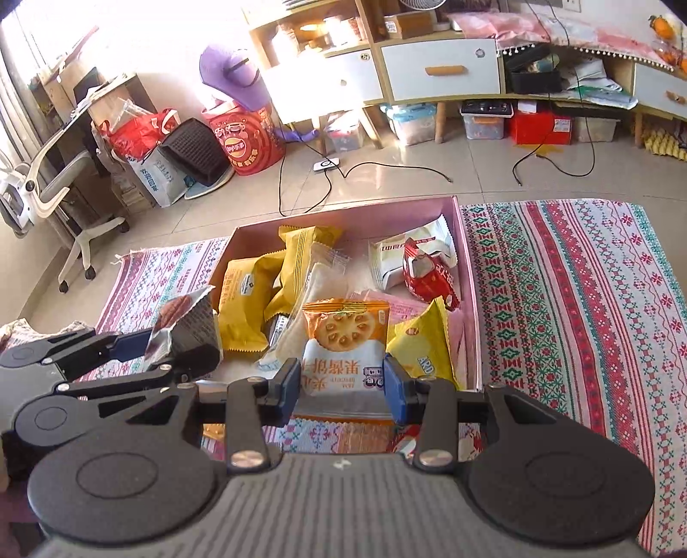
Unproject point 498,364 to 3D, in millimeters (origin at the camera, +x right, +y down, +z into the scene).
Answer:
(121, 56, 221)

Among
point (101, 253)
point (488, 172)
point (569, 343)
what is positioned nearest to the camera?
point (569, 343)

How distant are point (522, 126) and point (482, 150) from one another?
0.178 m

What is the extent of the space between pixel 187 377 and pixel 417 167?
992 mm

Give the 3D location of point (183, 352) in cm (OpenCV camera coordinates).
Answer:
(-9.4, 3.6, 17.3)

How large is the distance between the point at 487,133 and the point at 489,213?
0.867 metres

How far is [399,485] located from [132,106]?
1674 millimetres

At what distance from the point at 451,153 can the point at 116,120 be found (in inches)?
57.78

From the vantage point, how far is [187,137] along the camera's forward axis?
1205mm

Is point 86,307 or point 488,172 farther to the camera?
point 86,307

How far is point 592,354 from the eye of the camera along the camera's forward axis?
194 millimetres

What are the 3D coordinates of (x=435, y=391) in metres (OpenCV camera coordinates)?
(0.028, 0.030, 0.090)

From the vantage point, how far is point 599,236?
25.7 cm

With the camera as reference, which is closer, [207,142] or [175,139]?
[175,139]

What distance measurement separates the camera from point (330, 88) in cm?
91.1

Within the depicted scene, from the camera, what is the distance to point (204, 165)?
124.6 cm

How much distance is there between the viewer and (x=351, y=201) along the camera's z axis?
3.114 ft

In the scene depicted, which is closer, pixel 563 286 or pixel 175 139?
pixel 563 286

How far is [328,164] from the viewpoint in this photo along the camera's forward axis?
110.1cm

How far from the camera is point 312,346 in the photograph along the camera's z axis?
0.147 meters

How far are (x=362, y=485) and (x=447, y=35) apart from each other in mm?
1071

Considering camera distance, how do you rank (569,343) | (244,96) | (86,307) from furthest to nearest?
(86,307)
(244,96)
(569,343)

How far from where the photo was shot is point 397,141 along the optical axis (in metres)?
1.101
